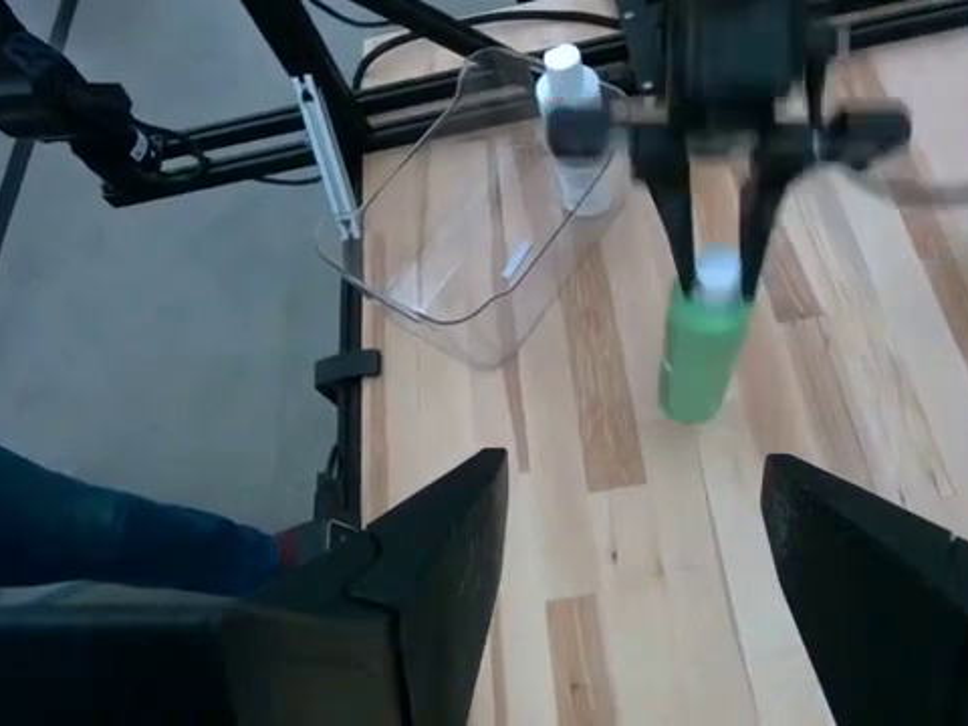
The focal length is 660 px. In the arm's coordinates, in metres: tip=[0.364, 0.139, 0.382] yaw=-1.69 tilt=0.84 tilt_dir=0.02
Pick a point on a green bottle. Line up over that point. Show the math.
Green bottle: pixel (708, 315)
Spot straight below the gripper: (678, 644)
Error right in the image ≈ 0.030 m
Error up in the image ≈ 0.157 m
Image right, in the arm's axes = (cos(yaw), sin(yaw)) = (cos(-1.69), sin(-1.69)) = (-0.119, -0.993)
Image up, in the arm's axes = (-sin(yaw), cos(yaw)) = (0.993, -0.119)
Move = error right × image right + error up × image up = 0.030 × (-0.119, -0.993) + 0.157 × (0.993, -0.119) = (0.152, -0.048) m
Target = tip + move = (0.364, 0.139) + (0.152, -0.048) = (0.516, 0.091) m
Length of the move = √(0.152² + (-0.048)²) = 0.159 m
Lined up before the move (within 0.02 m)? 0.159 ≥ 0.02, so no
